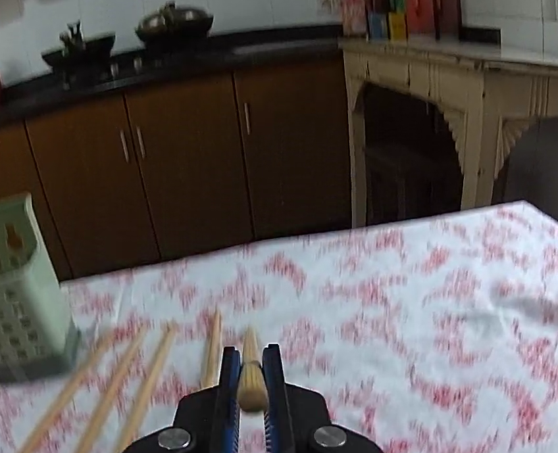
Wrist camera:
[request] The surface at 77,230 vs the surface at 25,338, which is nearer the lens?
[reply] The surface at 25,338.
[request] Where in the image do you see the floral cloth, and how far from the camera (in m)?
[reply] 516,356, 0.278 m
